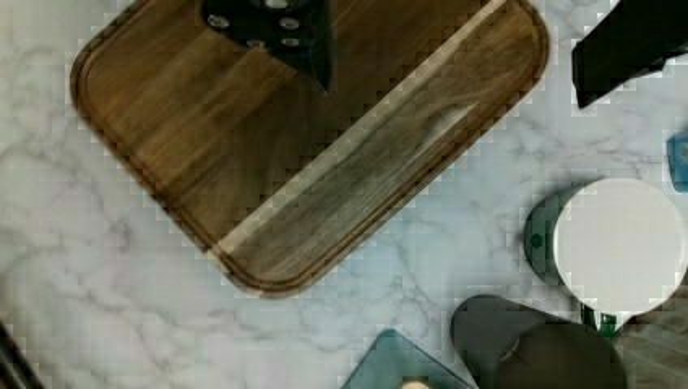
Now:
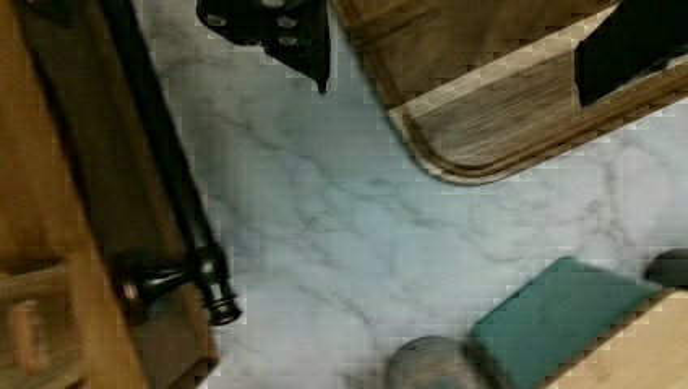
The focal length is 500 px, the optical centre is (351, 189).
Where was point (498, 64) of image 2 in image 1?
[281, 193]
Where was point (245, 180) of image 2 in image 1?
[100, 343]
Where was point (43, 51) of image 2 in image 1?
out of view
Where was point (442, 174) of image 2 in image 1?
[265, 293]
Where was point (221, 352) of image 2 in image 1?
out of view
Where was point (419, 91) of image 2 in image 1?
[226, 230]
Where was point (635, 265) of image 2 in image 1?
[441, 320]
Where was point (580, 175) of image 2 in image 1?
[378, 260]
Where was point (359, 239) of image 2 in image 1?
[212, 365]
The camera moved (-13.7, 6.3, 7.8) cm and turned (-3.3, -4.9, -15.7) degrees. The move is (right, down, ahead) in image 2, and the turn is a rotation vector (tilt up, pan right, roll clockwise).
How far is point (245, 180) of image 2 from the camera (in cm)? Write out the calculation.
In image 1: (100, 343)
Lens distortion: small
Without the rotation = (100, 343) rotated by (3.3, 4.9, 15.7) degrees = (127, 243)
Disparity in x = 127 - 245 = -118 px
Pixels from centre = 127 - 351 = -224 px
Depth = (focal length × move right - pixels from centre × move ahead) / disparity = (500 × (-13.7) - (-224) × 7.8) / (-118) = (-6850 - (-1747.2)) / (-118) = -5102.8 / (-118) = 43.2 cm
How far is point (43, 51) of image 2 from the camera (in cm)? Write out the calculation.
In image 1: out of view, so can't triangulate
Depth ≈ 32.5 cm
